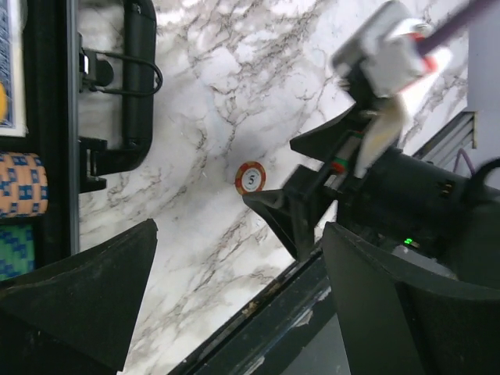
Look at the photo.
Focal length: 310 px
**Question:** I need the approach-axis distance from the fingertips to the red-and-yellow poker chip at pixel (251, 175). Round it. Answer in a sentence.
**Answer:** In the pointing direction, the distance still to close between the jaws and the red-and-yellow poker chip at pixel (251, 175) is 6 inches.

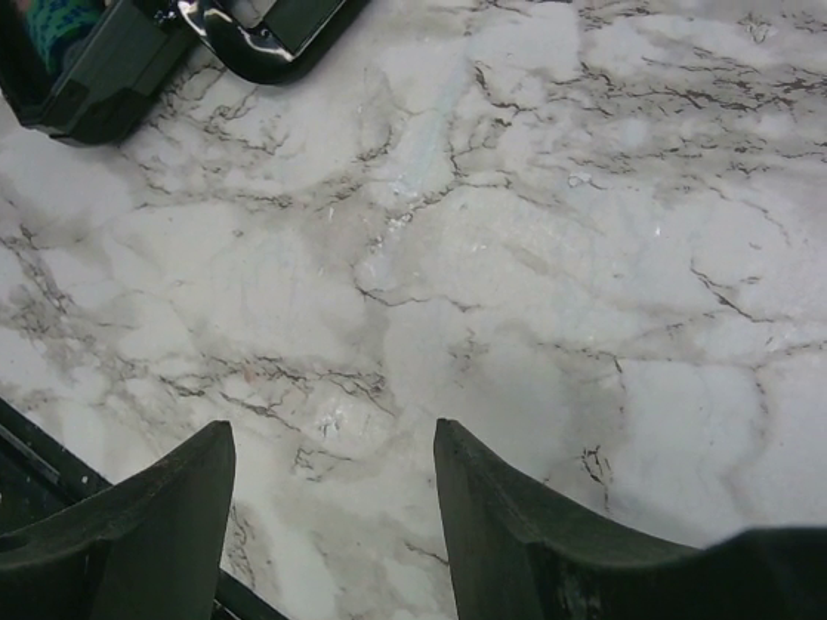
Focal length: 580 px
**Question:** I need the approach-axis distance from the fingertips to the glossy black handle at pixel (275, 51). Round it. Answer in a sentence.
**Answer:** In the pointing direction, the distance still to close between the jaws and the glossy black handle at pixel (275, 51) is 7 inches.

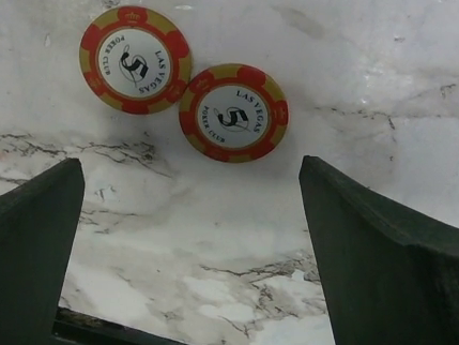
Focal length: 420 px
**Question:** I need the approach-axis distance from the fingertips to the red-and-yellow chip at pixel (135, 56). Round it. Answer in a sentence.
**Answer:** In the pointing direction, the distance still to close between the jaws and the red-and-yellow chip at pixel (135, 56) is 1 inch.

